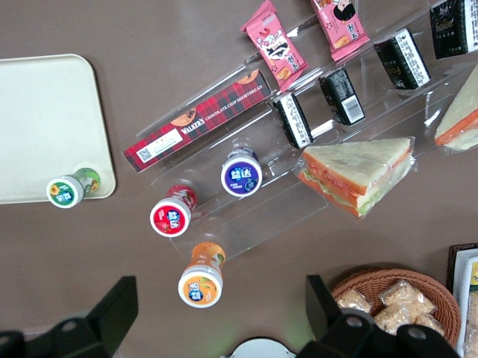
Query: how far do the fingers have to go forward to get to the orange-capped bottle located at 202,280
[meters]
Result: In the pointing direction, the distance still to close between the jaws and the orange-capped bottle located at 202,280 is 0.191 metres.
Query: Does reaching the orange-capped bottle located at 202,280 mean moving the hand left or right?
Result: The lateral correction needed for the orange-capped bottle located at 202,280 is to the left.
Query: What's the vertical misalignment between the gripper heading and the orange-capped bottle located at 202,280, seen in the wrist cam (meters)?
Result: In the eye-in-hand camera, the up/down gap between the gripper's aim and the orange-capped bottle located at 202,280 is 0.097 metres down.
